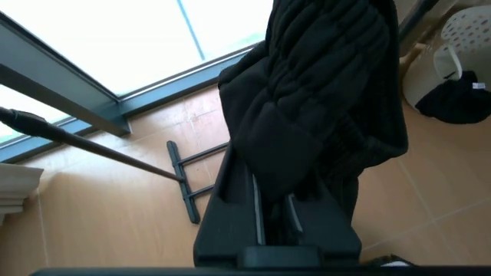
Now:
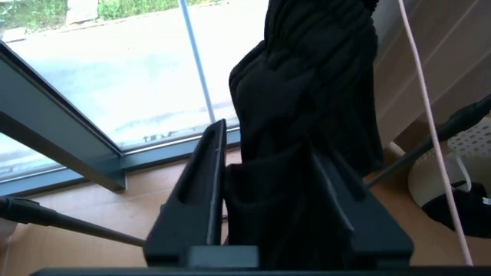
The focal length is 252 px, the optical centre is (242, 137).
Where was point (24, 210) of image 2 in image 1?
[30, 121]
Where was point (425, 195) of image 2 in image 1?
[418, 94]
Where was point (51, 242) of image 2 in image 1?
[74, 189]
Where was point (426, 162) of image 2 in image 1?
[420, 61]
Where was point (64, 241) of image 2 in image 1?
[85, 186]
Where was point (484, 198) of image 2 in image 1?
[474, 84]
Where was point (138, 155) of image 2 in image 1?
[135, 99]
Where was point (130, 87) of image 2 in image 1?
[109, 22]
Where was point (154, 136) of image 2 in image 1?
[146, 78]
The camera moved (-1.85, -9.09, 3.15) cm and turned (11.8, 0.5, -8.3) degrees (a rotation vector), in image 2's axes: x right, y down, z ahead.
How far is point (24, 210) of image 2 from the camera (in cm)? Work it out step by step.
In image 1: (30, 121)
Lens distortion: small
With the camera's turn undone = (30, 121) rotated by (-11.8, -0.5, 8.3) degrees = (28, 142)
Parallax in y = 142 - 210 = -68 px
Pixels from centre = 142 - 137 = 5 px
Depth = (focal length * move down - pixels from centre * move ahead) / parallax = (252 * (-9.09) - 5 * 3.15) / (-68) = (-2290.68 - 15.75) / (-68) = -2306.43 / (-68) = 33.9 cm
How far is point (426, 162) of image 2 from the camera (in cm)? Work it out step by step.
In image 1: (420, 61)
Lens distortion: small
With the camera's turn undone = (420, 61) rotated by (-11.8, -0.5, 8.3) degrees = (417, 140)
Parallax in y = 140 - 162 = -22 px
Pixels from centre = 140 - 137 = 3 px
Depth = (focal length * move down - pixels from centre * move ahead) / parallax = (252 * (-9.09) - 3 * 3.15) / (-22) = (-2290.68 - 9.45) / (-22) = -2300.13 / (-22) = 104.6 cm
